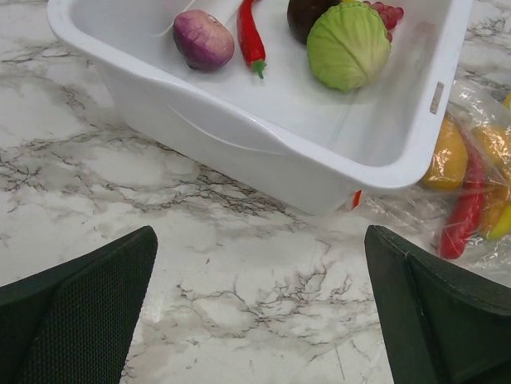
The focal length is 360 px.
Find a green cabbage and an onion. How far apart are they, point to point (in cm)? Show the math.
Green cabbage: pixel (348, 46), depth ≈ 40.2 cm
Onion: pixel (202, 36), depth ≈ 39.6 cm
Difference in the image plane ≈ 16.3 cm
Depth difference = 40.2 - 39.6 = 0.6 cm
Total distance = √(difference in the image plane² + depth difference²) = √(16.3² + 0.6²) = 16.3 cm
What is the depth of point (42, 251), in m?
0.332
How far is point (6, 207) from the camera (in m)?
0.343
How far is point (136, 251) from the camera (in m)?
0.127
